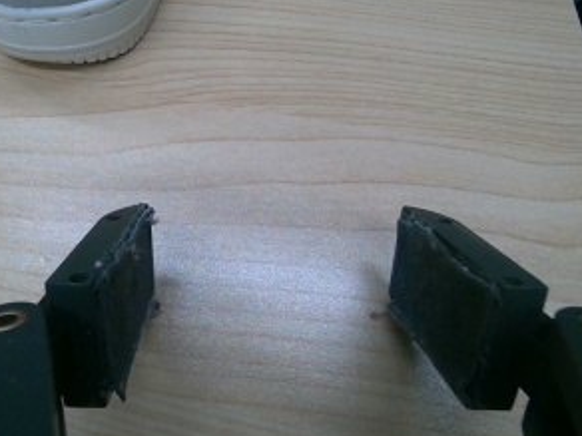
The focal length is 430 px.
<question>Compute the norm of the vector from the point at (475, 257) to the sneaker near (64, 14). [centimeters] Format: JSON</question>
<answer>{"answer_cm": 12.4}</answer>
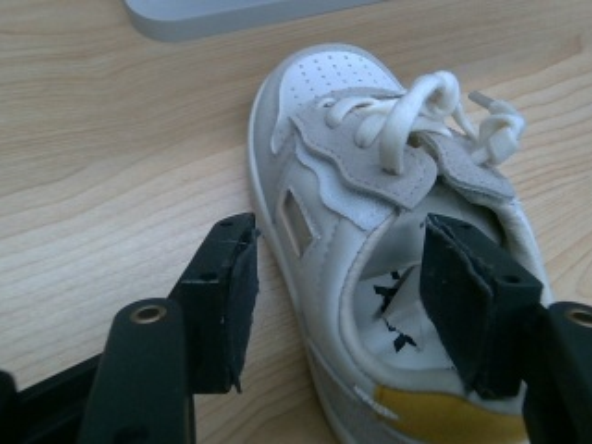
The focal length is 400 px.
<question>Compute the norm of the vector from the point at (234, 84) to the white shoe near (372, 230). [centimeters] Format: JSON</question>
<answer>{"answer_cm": 13.4}</answer>
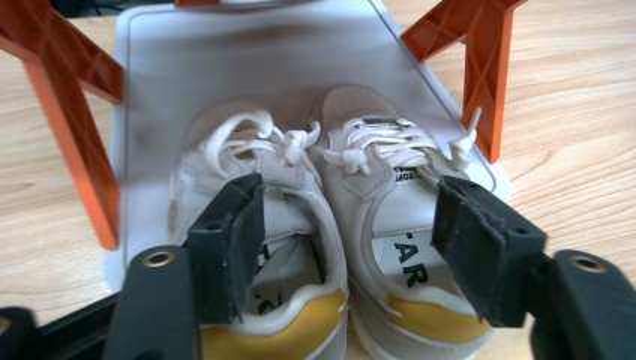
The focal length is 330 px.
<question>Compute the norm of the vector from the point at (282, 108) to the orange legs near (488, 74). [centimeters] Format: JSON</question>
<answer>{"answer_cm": 13.6}</answer>
